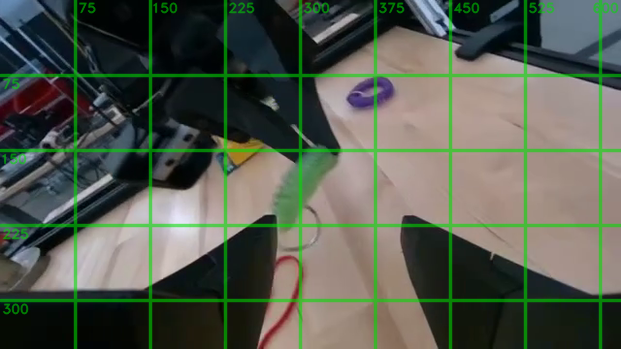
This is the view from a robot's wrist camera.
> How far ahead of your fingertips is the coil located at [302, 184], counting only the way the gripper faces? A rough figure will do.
I'd say 2 centimeters.
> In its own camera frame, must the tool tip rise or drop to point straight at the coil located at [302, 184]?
Up, in the image.
